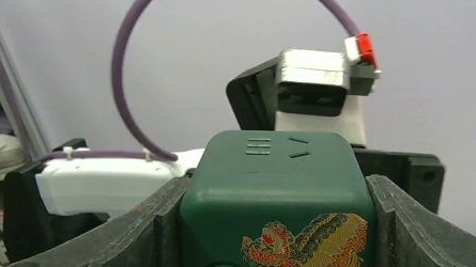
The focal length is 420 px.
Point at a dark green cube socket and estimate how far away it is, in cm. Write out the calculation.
Position in the image: (278, 208)
Endpoints: (182, 240), (373, 240)
Apparent span = 373 - 182 = 191 px
Physical span: about 5.3 cm
Depth = focal length * physical span / apparent span = 420 * 5.3 / 191 = 11.7 cm
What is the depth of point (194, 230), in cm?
11.4
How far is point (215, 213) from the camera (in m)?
0.113
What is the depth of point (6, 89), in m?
0.630
